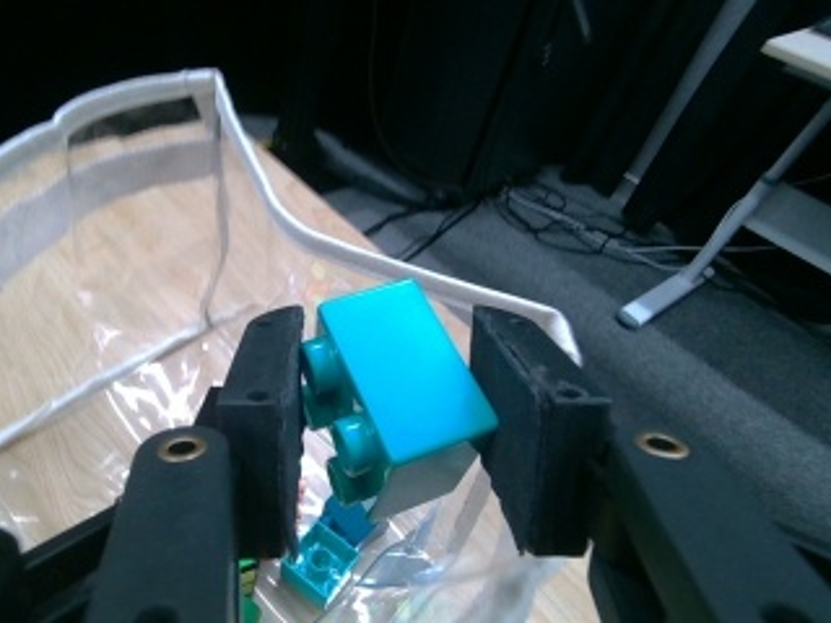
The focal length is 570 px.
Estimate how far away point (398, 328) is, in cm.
9.9
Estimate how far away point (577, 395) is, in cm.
7.3
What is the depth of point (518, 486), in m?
0.079
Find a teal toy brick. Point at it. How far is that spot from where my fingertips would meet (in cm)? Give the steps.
Where the fingertips would meet: pixel (384, 344), depth ≈ 11.2 cm
Teal toy brick: pixel (396, 398), depth ≈ 9.0 cm
Ahead = object depth - fingertip depth = 9.0 - 11.2 = -2.2 cm
Right of the fingertips ≈ 0.0 cm
Down from the fingertips ≈ 0.7 cm
Distance = sqrt(ahead^2 + right^2 + down^2) = sqrt((-2.2)^2 + 0.0^2 + 0.7^2) = 2.3 cm
